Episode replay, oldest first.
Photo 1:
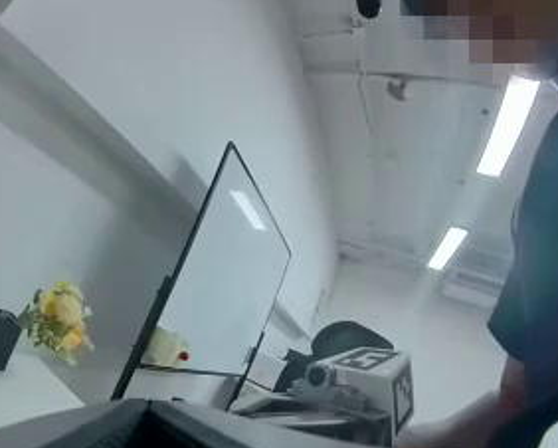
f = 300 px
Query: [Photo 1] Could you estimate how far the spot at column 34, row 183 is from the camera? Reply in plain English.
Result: The spot at column 34, row 183 sits about 68.1 centimeters away.
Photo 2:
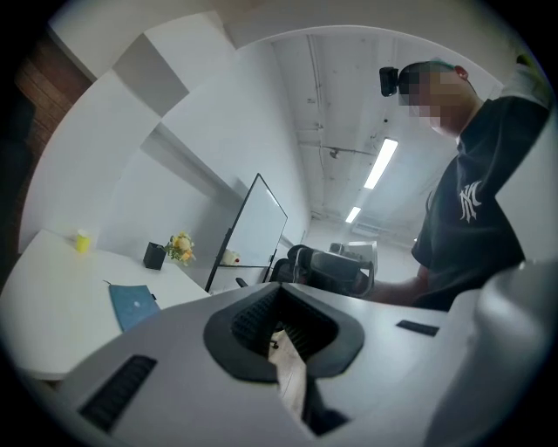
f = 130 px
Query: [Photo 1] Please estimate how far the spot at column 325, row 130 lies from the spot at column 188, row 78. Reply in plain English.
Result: Approximately 231.2 centimeters.
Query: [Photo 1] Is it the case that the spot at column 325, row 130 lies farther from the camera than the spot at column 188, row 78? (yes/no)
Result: yes
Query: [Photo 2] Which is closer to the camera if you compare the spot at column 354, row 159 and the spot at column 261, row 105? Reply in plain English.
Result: The spot at column 261, row 105 is nearer.
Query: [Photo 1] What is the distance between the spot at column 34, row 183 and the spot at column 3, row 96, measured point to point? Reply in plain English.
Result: Straight line: 27.9 centimeters.
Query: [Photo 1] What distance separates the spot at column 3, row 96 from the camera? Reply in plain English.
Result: The depth is 54.9 centimeters.
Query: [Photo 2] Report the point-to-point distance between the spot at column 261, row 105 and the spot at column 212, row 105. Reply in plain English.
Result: About 70.6 centimeters.
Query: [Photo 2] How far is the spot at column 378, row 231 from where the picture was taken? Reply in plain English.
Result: Roughly 495.2 centimeters from the viewpoint.
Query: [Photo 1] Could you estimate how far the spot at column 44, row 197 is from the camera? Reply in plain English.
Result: Around 72.0 centimeters.
